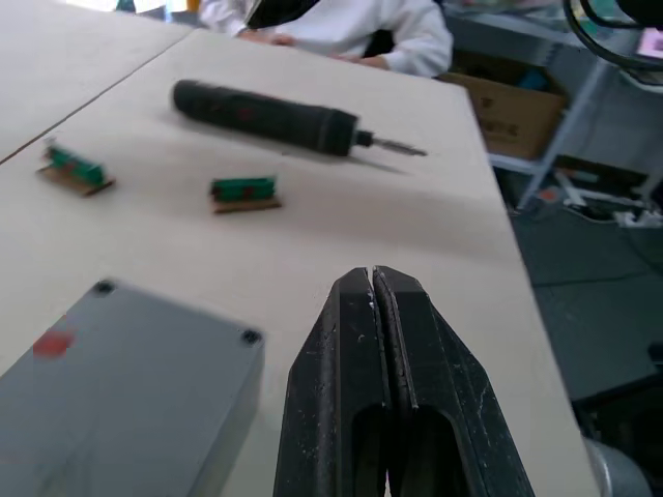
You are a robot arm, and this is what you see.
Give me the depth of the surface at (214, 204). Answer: Approximately 28.5 centimeters.
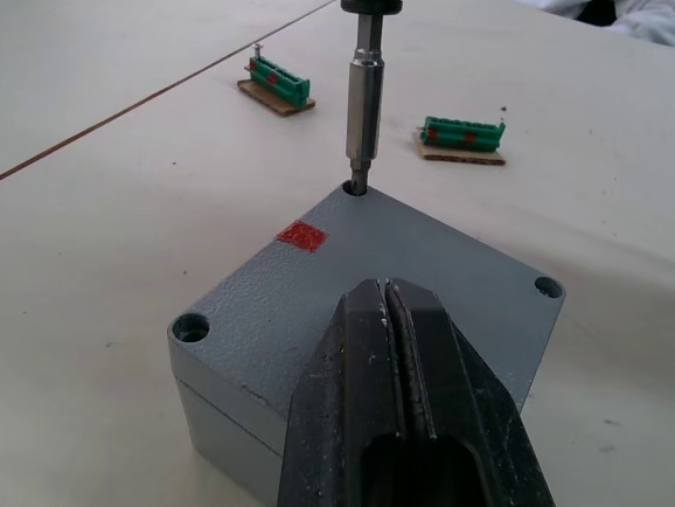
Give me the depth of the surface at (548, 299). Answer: Approximately 12.1 centimeters.
